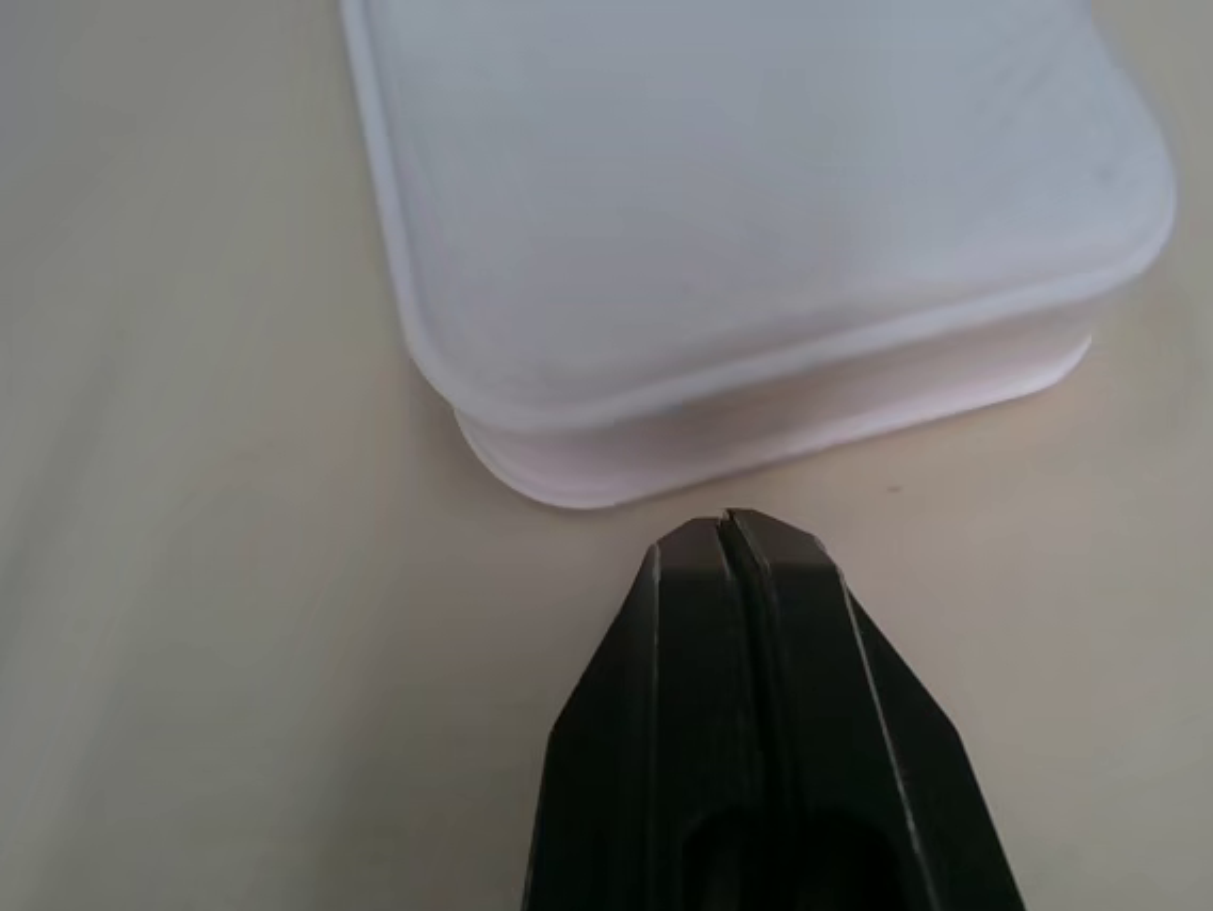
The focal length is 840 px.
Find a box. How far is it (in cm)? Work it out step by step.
Pixel: (749, 212)
Edge pixels: (389, 254), (1158, 254)
Size in the image = 1158 − 389 = 769 px
Physical size ≈ 9.3 cm
Depth = focal length × physical size / size in the image = 840 × 9.3 / 769 = 10.2 cm
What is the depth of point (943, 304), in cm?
9.3
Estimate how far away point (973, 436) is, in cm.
11.1
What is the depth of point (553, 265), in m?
0.099
